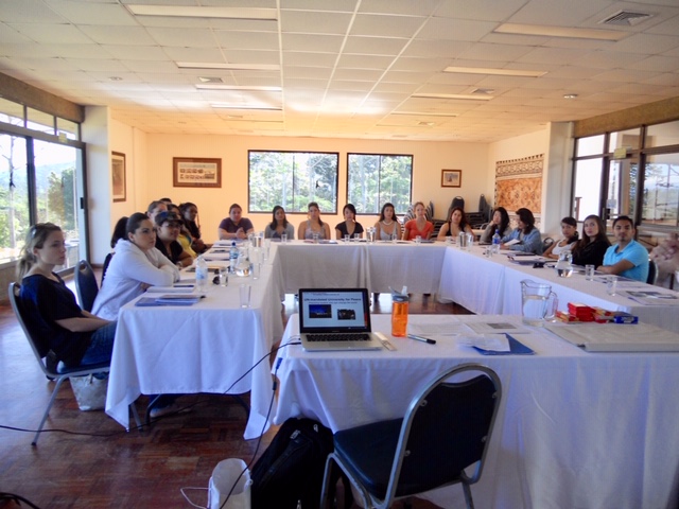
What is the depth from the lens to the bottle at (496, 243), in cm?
640.8
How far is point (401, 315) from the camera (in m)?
2.358
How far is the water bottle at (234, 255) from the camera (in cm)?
427.8
